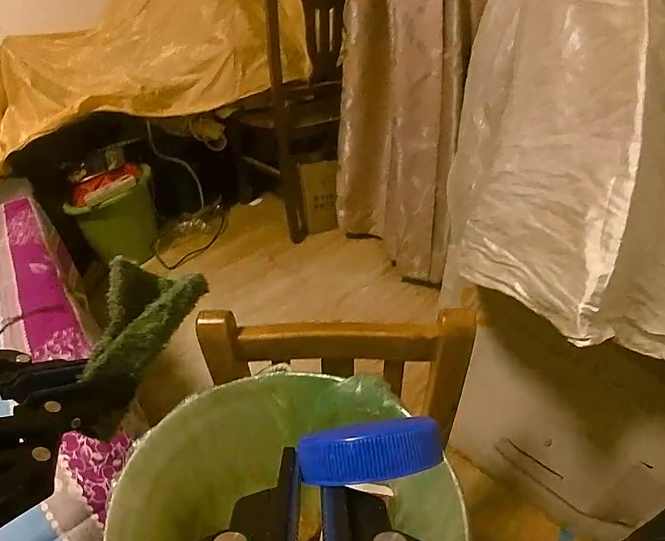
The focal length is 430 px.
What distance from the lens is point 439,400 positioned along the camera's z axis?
0.41 meters

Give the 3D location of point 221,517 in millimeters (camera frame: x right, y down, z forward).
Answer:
(-99, 219, 325)

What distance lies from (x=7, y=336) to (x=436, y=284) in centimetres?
113.2

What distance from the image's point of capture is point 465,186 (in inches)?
33.25

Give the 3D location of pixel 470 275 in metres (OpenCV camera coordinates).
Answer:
(0.147, 0.002, 0.438)

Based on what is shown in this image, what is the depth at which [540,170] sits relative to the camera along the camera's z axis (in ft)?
1.12

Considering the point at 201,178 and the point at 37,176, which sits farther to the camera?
the point at 201,178

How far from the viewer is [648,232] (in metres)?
0.27

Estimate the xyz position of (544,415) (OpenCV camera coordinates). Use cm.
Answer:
(34.2, 21.5, 58.9)

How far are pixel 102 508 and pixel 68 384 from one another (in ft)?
0.66

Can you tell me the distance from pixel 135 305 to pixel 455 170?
2.696ft

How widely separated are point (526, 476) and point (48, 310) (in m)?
0.85

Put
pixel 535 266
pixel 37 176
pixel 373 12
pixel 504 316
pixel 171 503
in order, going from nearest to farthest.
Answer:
pixel 171 503, pixel 535 266, pixel 504 316, pixel 373 12, pixel 37 176

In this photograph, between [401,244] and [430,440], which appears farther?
[401,244]

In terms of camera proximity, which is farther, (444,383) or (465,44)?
(465,44)

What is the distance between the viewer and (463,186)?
33.72 inches

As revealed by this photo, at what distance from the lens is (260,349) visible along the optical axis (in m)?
0.39

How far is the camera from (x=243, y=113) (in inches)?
56.52

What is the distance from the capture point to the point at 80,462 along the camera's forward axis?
29.3cm

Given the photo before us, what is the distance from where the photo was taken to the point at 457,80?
98.8 cm

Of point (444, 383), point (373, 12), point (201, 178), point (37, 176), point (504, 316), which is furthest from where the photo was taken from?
point (201, 178)

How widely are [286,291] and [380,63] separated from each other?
754 mm

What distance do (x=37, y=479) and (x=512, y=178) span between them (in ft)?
1.36
